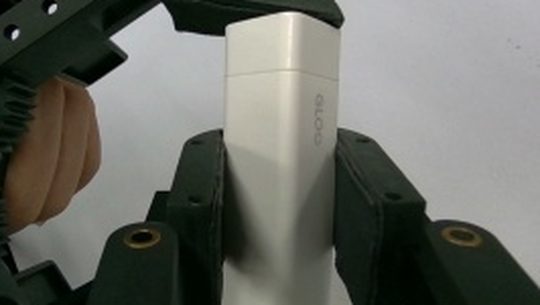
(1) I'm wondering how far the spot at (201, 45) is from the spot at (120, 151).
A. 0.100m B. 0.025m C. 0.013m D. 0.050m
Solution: A. 0.100m
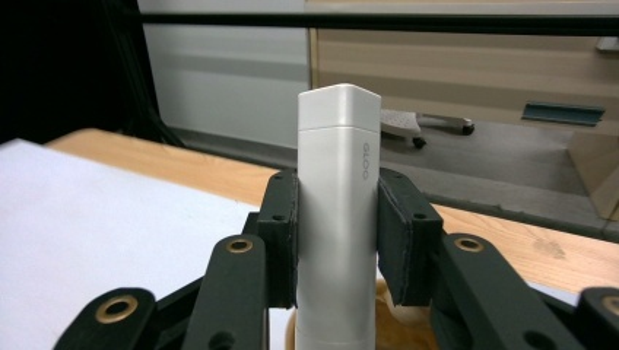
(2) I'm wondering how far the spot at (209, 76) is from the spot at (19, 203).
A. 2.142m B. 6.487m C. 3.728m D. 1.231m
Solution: D. 1.231m
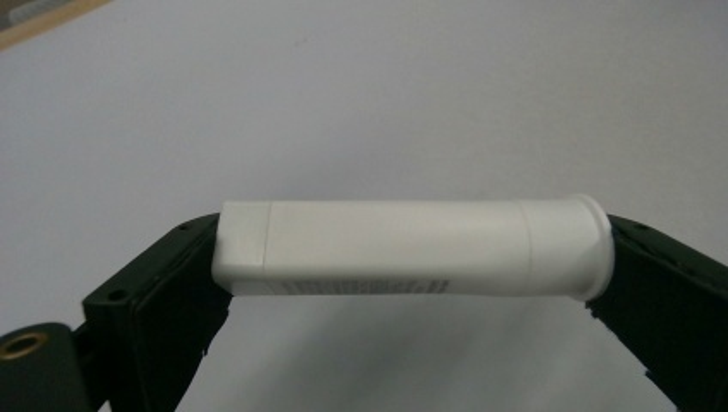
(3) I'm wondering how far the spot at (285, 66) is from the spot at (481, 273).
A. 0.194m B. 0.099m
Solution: A. 0.194m
